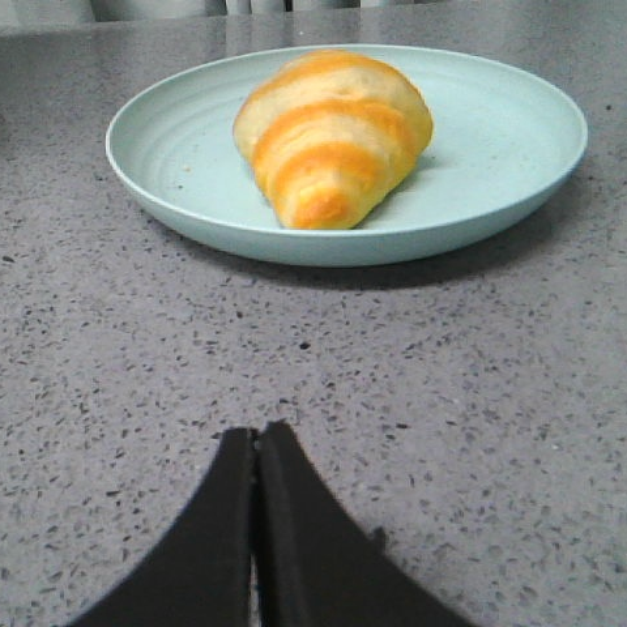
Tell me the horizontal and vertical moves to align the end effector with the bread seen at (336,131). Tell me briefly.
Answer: Approximately 2.9 centimetres right and 4.5 centimetres up.
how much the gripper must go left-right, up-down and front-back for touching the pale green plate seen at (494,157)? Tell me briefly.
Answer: It's 10.5 centimetres right, 3.0 centimetres up and 19.0 centimetres forward.
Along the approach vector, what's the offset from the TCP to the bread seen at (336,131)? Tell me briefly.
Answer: That'd be 15.1 centimetres.
